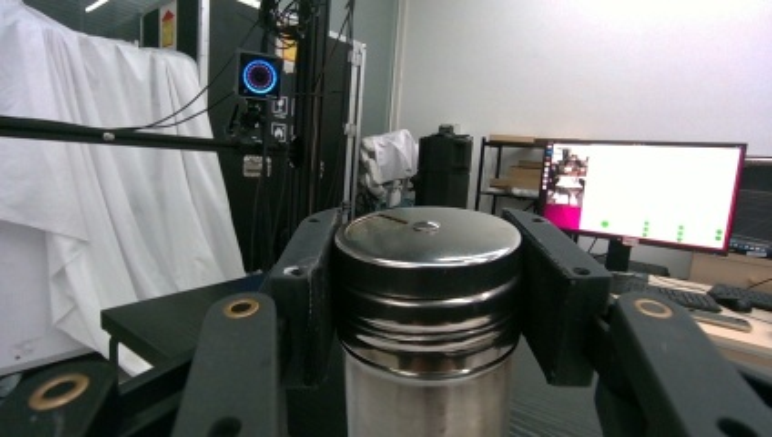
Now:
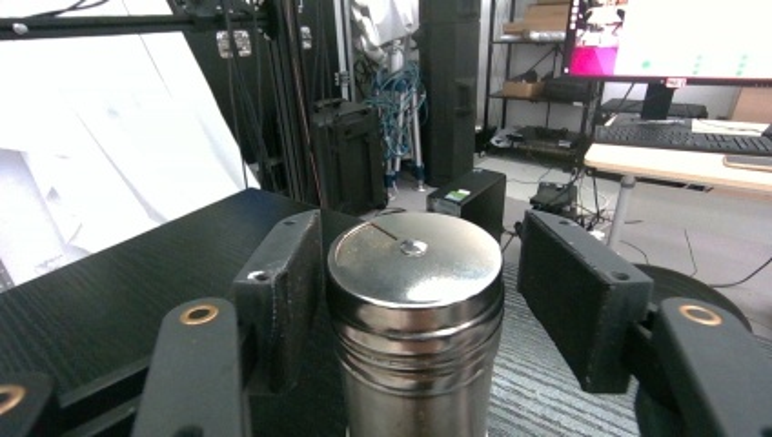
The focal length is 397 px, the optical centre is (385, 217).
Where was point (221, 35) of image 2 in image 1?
[248, 158]
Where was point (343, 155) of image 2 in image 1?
hidden
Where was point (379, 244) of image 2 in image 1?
moved
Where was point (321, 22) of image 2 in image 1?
[337, 159]
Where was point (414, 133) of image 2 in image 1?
hidden
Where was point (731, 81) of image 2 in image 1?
[674, 245]
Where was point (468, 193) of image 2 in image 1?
hidden
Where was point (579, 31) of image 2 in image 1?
[550, 192]
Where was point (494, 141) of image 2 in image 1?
hidden
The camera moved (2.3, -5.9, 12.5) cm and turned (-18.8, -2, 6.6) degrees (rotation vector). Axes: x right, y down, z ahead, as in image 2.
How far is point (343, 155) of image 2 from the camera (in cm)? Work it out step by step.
Same point in image 1: hidden, so can't triangulate
Estimated depth ≈ 197.5 cm
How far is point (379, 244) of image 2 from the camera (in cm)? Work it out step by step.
Same point in image 1: it moved, so can't triangulate
Estimated depth ≈ 8.5 cm
